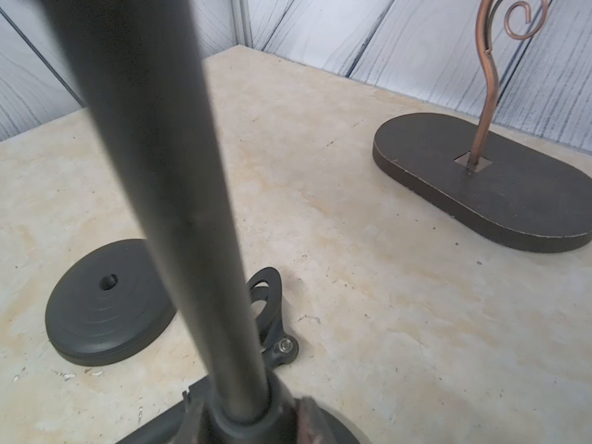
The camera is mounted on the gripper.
The distance from the fingertips to the base disc at x=109, y=310 is 21.0 centimetres.
